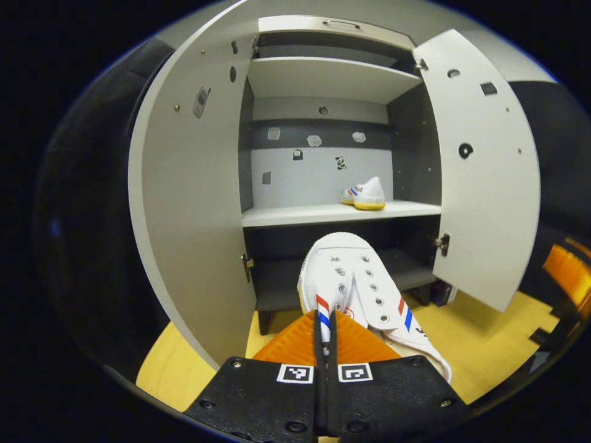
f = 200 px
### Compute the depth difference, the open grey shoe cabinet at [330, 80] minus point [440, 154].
7.1 centimeters

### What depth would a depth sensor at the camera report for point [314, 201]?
63.3 centimeters

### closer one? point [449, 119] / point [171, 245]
point [171, 245]

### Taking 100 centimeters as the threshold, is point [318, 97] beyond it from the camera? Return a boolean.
false

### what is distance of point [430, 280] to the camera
36.4 centimeters

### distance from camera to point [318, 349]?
8.2 centimeters

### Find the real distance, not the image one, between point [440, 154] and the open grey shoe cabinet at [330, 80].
38.4 centimeters

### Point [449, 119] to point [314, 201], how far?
48.5 centimeters

